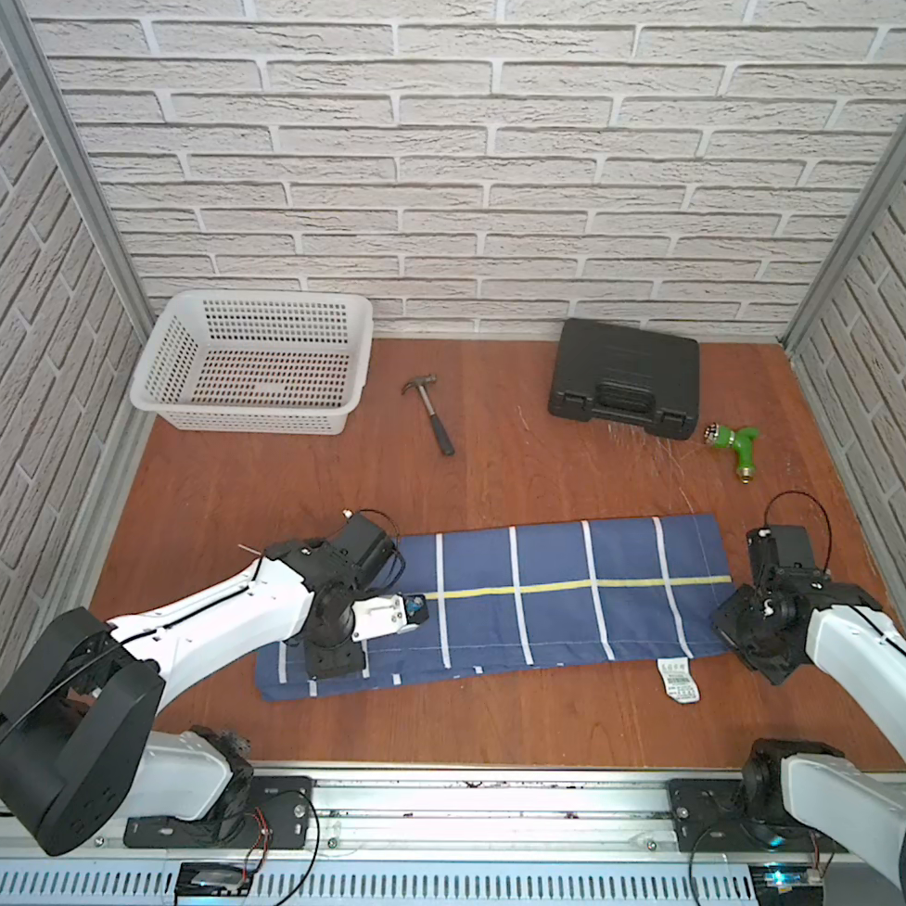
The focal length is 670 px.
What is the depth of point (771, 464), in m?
1.064
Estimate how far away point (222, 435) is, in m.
1.090
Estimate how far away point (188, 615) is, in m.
0.510
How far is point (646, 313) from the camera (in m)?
1.233
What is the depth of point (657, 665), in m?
0.863
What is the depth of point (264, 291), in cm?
118.7
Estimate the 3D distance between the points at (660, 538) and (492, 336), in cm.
49.0
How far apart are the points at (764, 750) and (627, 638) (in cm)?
21.3
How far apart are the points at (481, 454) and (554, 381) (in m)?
0.182
